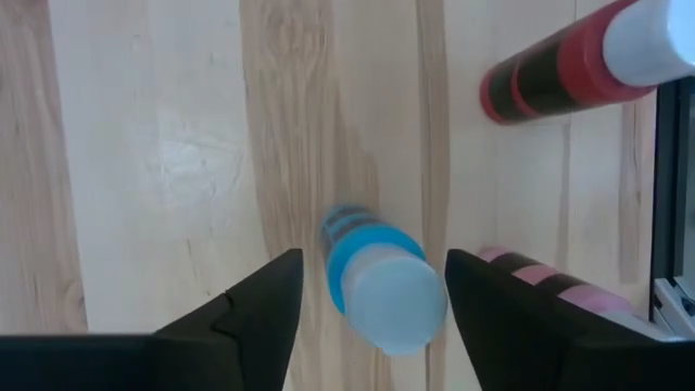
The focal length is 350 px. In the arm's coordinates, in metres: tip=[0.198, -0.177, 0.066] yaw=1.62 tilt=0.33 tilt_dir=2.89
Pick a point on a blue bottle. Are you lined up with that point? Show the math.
Blue bottle: at (374, 285)
Going straight down, the gripper lands at: (382, 260)
Error right in the picture: about -0.006 m
Error up in the picture: about -0.002 m
Picture right, in the arm's axes = (cos(yaw), sin(yaw)) = (cos(1.62), sin(1.62)) = (-0.049, 0.999)
Picture up, in the arm's axes = (-sin(yaw), cos(yaw)) = (-0.999, -0.049)
Move = error right * picture right + error up * picture up = -0.006 * (-0.049, 0.999) + (-0.002) * (-0.999, -0.049) = (0.002, -0.006) m
Target = tip + move = (0.198, -0.177) + (0.002, -0.006) = (0.200, -0.183) m
Distance to move = sqrt(0.002^2 + (-0.006)^2) = 0.006 m
Lined up (within 0.02 m)? 0.006 < 0.02, so yes
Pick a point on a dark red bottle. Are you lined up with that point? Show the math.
Dark red bottle: at (565, 66)
Going straight down, the gripper lands at: (382, 260)
Error right in the picture: about 0.069 m
Error up in the picture: about 0.067 m
Picture right, in the arm's axes = (cos(yaw), sin(yaw)) = (cos(1.62), sin(1.62)) = (-0.049, 0.999)
Picture up, in the arm's axes = (-sin(yaw), cos(yaw)) = (-0.999, -0.049)
Move = error right * picture right + error up * picture up = 0.069 * (-0.049, 0.999) + 0.067 * (-0.999, -0.049) = (-0.070, 0.066) m
Target = tip + move = (0.198, -0.177) + (-0.070, 0.066) = (0.128, -0.111) m
Distance to move = sqrt((-0.070)^2 + 0.066^2) = 0.096 m
Lined up (within 0.02 m)? 0.096 >= 0.02, so no
